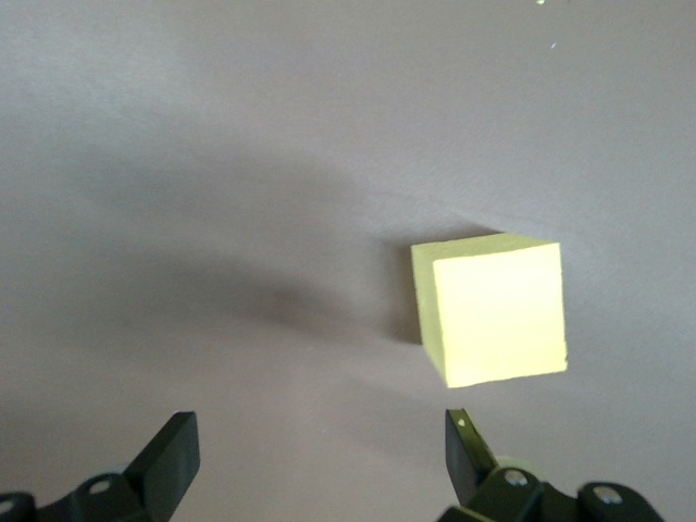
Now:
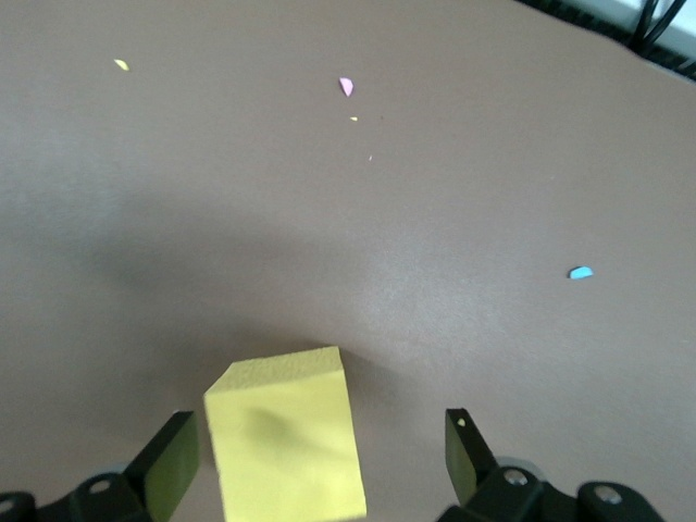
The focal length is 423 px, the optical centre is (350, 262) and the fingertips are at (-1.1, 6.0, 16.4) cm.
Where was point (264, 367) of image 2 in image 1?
[461, 245]
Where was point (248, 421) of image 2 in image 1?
[467, 285]
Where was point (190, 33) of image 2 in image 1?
out of view
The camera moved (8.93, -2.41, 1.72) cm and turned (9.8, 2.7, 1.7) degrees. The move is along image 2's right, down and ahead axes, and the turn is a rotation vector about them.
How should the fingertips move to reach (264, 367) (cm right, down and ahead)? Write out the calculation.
In image 1: (461, 245)
Lens distortion: small
Without the rotation = (461, 245) rotated by (-9.8, -2.7, -1.7) degrees = (441, 314)
Disparity in x = 441 - 264 = 177 px
Pixels from centre = 441 - 350 = 91 px
Depth = (focal length * move right - pixels from centre * move ahead) / disparity = (423 * 8.93 - 91 * 1.72) / 177 = (3777.39 - 156.52) / 177 = 3620.87 / 177 = 20.5 cm
Right of the camera = (x - centre x) * depth / focal length = (264 - 350) * 20.5 / 423 = -4.2 cm
Down from the camera = (y - centre y) * depth / focal length = (367 - 262) * 20.5 / 423 = 5.1 cm
From the fingertips = (right, down, depth) - fingertips = (-4.2, 5.1, 20.5) - (-1.1, 6.0, 16.4) = (-3.1, -0.9, 4.1) cm
Between the fingers? no
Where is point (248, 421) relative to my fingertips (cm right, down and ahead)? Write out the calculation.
In image 1: (467, 285)
Lens distortion: small
Without the rotation = (467, 285) rotated by (-9.8, -2.7, -1.7) degrees = (450, 355)
Disparity in x = 450 - 248 = 202 px
Pixels from centre = 450 - 350 = 100 px
Depth = (focal length * move right - pixels from centre * move ahead) / disparity = (423 * 8.93 - 100 * 1.72) / 202 = (3777.39 - 172) / 202 = 3605.39 / 202 = 17.8 cm
Right of the camera = (x - centre x) * depth / focal length = (248 - 350) * 17.8 / 423 = -4.3 cm
Down from the camera = (y - centre y) * depth / focal length = (421 - 262) * 17.8 / 423 = 6.7 cm
From the fingertips = (right, down, depth) - fingertips = (-4.3, 6.7, 17.8) - (-1.1, 6.0, 16.4) = (-3.2, 0.7, 1.4) cm
Between the fingers? maybe
